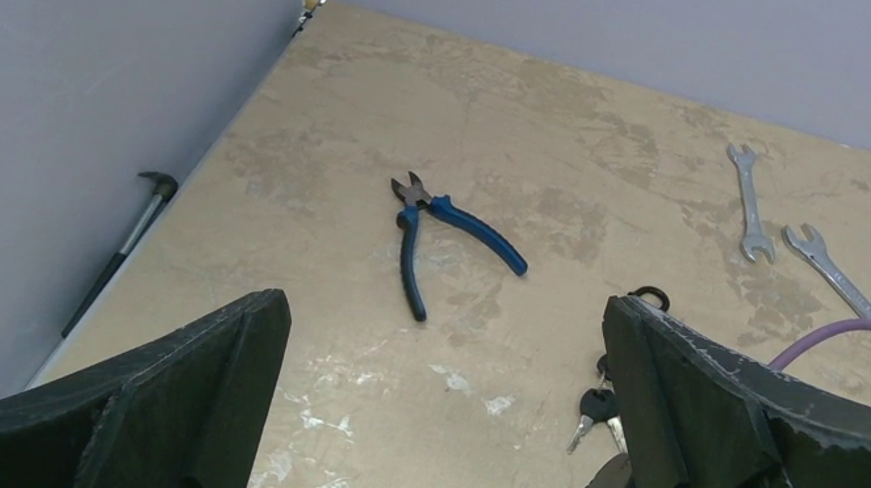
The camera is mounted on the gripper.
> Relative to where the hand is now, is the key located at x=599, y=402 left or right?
right
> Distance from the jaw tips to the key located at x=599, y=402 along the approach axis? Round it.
11 centimeters
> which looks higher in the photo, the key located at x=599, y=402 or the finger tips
the finger tips
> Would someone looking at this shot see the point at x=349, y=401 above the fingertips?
no
